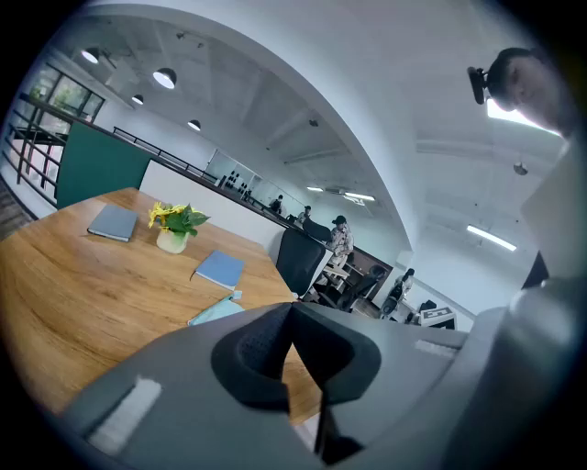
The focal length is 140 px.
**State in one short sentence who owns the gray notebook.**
I can't tell from the photo who owns it.

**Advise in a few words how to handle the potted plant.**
Grip the pot gently, keeping it upright.

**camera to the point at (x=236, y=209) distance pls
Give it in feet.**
3.0

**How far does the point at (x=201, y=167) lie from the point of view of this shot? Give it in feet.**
13.8

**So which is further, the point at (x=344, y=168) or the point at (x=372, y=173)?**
point at (x=344, y=168)

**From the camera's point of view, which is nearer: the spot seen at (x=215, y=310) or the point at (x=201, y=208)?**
spot seen at (x=215, y=310)

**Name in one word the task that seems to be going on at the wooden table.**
Tidying

